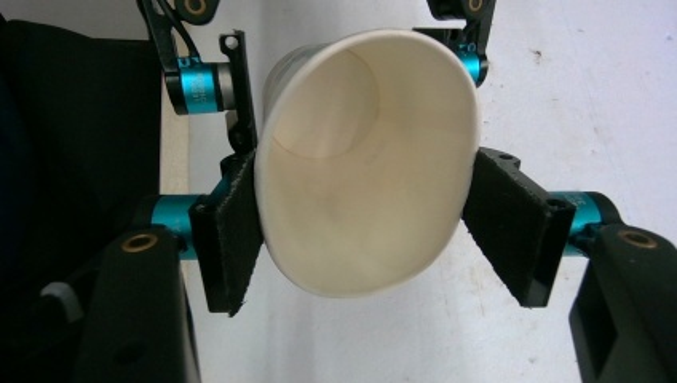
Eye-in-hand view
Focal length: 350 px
[request] Of the two, the point at (74, 155) and the point at (363, 307), which one is farther back?
a) the point at (363, 307)
b) the point at (74, 155)
[reply] b
[request] The point at (388, 238) vs the point at (521, 273): how much deeper into the scene is the first?
a) 1.6 inches
b) 2.9 inches
[reply] a
[request] Which is farther from the spot the photo was taken from, the point at (374, 289) or the point at (617, 32)?
a) the point at (374, 289)
b) the point at (617, 32)
[reply] b
[request] distance from the point at (363, 307) to the point at (617, 32)?
a) 2.6 inches
b) 4.4 inches
c) 13.0 inches
d) 7.6 inches
[reply] c
